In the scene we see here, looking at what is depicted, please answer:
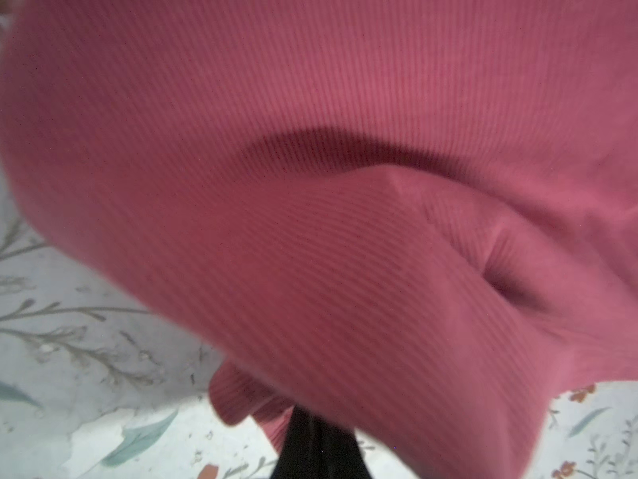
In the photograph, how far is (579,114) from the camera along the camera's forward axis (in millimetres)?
65

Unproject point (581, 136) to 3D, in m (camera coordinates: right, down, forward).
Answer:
(0.069, -0.025, 0.069)

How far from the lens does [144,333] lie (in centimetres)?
8.9

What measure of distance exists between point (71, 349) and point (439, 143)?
123 mm

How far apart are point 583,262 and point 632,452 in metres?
0.212

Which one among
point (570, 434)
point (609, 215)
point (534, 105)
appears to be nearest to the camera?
point (534, 105)

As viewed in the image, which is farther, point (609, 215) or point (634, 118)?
point (609, 215)

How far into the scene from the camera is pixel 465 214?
0.065 m

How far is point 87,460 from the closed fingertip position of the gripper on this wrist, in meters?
0.087

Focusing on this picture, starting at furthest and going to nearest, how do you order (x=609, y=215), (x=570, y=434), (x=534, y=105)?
(x=570, y=434), (x=609, y=215), (x=534, y=105)

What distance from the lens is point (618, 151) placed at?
74 mm

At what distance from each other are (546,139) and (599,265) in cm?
4.6

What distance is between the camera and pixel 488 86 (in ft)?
0.200

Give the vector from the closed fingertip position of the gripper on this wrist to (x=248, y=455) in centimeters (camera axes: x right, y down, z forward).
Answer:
(-2.9, 3.4, 1.8)

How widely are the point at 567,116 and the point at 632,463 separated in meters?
0.265

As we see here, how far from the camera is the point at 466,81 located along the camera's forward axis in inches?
2.38

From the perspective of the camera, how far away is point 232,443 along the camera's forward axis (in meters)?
0.108

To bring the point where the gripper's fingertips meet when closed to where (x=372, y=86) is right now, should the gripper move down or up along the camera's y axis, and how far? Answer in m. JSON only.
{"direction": "up", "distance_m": 0.082}

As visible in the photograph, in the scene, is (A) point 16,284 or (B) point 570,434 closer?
(A) point 16,284

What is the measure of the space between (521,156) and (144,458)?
15.8cm

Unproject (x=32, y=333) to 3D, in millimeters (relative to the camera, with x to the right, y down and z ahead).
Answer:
(-86, 27, 81)

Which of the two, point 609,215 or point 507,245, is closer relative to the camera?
point 507,245

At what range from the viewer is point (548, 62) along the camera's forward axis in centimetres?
5.9

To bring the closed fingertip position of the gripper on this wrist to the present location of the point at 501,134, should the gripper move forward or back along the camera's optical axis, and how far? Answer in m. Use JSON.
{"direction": "back", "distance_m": 0.027}

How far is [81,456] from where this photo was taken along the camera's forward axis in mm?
96

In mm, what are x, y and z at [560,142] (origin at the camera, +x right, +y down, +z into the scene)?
(64, -24, 70)
